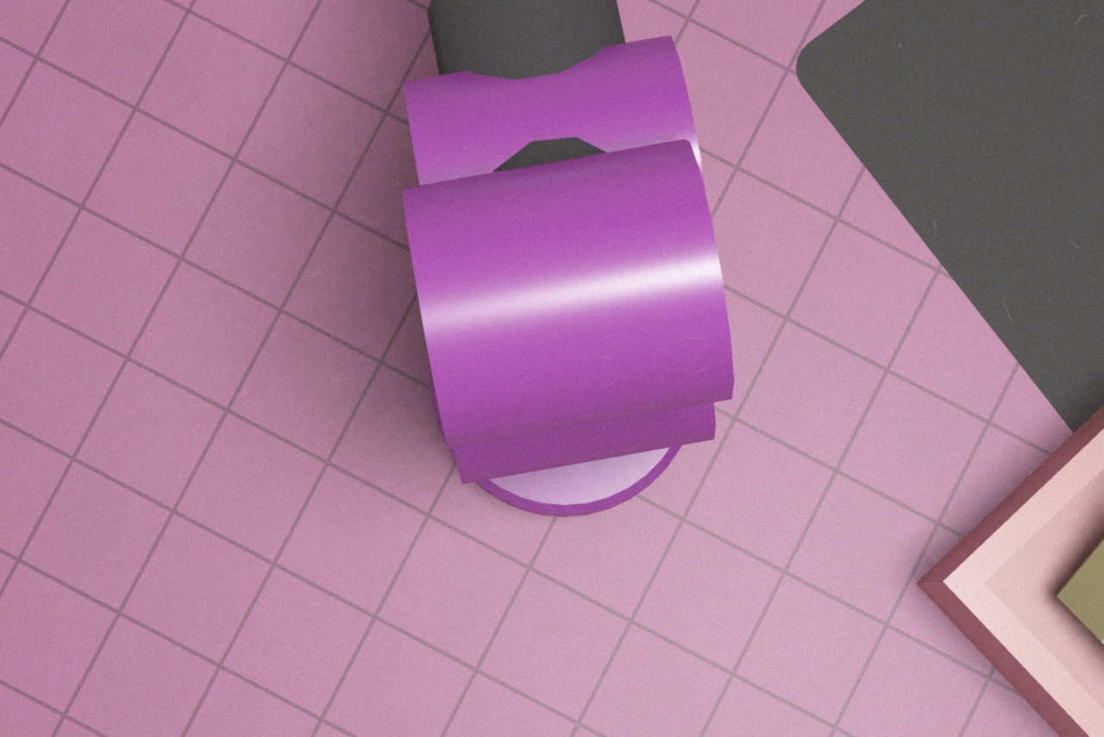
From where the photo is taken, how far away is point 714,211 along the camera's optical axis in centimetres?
108.7

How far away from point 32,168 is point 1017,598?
469mm

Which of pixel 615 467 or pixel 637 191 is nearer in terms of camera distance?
pixel 637 191

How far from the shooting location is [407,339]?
1.081 meters

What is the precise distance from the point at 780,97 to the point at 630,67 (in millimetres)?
264

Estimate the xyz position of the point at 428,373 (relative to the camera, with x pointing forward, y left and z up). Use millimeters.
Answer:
(1080, 54, -2)

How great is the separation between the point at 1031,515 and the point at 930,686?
10.8 cm

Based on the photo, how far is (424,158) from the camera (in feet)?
2.715

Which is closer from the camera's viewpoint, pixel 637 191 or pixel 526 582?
pixel 637 191

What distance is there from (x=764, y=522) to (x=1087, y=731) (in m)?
0.167

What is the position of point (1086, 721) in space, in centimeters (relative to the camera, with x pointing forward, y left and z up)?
(99.1, -21.4, -14.1)

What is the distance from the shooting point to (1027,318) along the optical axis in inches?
42.62

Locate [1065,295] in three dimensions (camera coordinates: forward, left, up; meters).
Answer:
(1.084, -0.225, 0.032)

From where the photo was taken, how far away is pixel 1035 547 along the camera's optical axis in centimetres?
107.0

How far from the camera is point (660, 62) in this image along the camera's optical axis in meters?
0.840

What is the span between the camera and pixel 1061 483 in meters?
1.000

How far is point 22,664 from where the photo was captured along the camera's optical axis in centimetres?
106.7

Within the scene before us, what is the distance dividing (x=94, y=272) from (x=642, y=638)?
0.944ft

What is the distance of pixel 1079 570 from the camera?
103.3 cm

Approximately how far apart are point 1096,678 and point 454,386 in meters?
0.413
